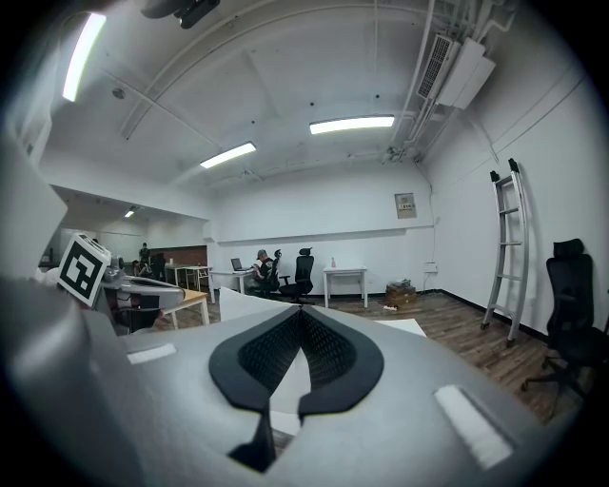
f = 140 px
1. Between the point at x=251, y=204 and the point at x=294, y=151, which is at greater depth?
point at x=251, y=204
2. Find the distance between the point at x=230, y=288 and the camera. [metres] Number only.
3.38
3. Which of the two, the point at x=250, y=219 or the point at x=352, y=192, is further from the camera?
point at x=250, y=219
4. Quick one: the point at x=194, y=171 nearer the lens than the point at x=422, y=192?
Nope
